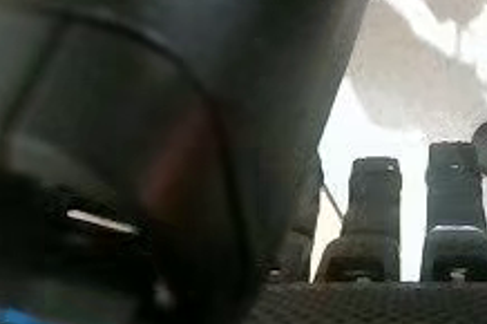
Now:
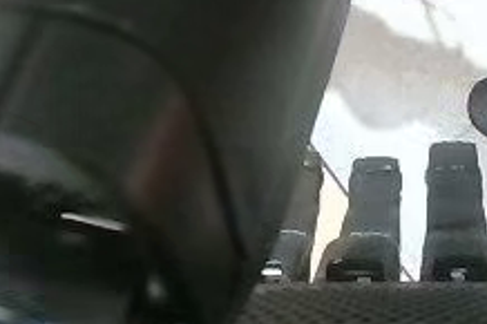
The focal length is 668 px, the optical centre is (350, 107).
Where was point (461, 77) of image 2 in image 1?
[466, 111]
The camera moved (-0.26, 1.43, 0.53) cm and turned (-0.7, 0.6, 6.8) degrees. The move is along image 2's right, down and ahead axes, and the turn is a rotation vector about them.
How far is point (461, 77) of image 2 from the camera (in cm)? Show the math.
Same point in image 1: (466, 111)
Lens distortion: small
With the camera's turn undone = (466, 111) rotated by (0.7, -0.6, -6.8) degrees = (458, 90)
Parallax in y = 90 − 77 = 13 px
Pixels from centre = 90 − 107 = -17 px
Depth = (focal length × move down − pixels from centre × move ahead) ÷ parallax = (668 × 1.43 − (-17) × 0.53) ÷ 13 = (955.24 − (-9.01)) ÷ 13 = 964.25 ÷ 13 = 74.2 cm
